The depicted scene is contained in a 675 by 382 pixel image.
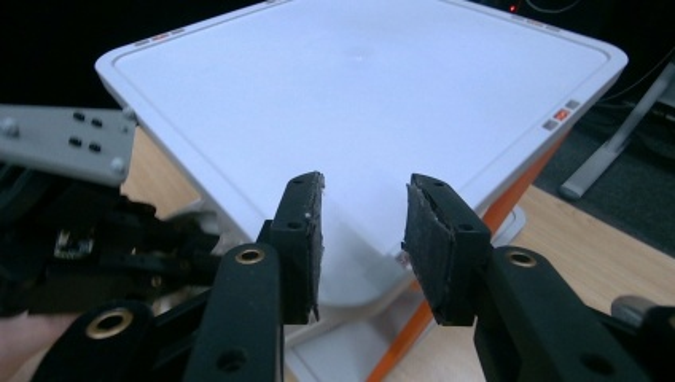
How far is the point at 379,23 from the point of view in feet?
0.84

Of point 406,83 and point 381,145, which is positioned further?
point 406,83

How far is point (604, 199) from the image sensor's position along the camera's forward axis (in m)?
1.19

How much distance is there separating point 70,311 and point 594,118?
189.2 centimetres

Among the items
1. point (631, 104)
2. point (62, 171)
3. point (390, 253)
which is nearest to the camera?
point (390, 253)

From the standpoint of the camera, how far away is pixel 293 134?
167 mm

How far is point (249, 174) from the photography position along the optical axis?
147mm

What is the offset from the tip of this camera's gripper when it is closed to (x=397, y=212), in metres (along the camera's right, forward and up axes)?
(0.014, 0.019, -0.002)

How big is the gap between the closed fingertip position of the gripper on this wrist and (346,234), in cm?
1.6

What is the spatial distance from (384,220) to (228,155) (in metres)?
0.08

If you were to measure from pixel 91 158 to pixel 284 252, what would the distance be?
0.13 m

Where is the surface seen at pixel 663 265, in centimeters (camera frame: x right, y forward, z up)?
(29.1, 30.8, -6.7)

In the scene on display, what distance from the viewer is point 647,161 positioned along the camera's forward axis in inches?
52.14

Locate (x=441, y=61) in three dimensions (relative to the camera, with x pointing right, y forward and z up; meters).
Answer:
(0.065, 0.215, 0.081)

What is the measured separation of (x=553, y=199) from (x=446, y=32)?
0.738ft

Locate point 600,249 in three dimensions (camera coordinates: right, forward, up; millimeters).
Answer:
(246, 319, -54)

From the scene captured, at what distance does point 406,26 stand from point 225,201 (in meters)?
0.20

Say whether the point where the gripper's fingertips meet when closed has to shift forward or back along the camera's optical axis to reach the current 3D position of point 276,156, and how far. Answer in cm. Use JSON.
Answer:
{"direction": "forward", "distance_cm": 4.2}

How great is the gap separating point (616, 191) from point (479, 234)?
1503mm

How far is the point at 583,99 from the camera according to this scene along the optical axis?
0.592ft

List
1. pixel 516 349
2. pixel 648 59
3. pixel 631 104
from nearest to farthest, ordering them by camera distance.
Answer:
1. pixel 516 349
2. pixel 648 59
3. pixel 631 104

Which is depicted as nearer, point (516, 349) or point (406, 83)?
point (516, 349)

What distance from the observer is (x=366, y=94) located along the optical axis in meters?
0.19

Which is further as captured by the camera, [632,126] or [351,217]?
[632,126]

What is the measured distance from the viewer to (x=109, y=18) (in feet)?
1.96

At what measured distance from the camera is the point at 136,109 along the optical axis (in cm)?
17.9

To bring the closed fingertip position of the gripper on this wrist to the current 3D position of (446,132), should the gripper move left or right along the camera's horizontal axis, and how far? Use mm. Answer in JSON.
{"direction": "right", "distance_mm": 44}
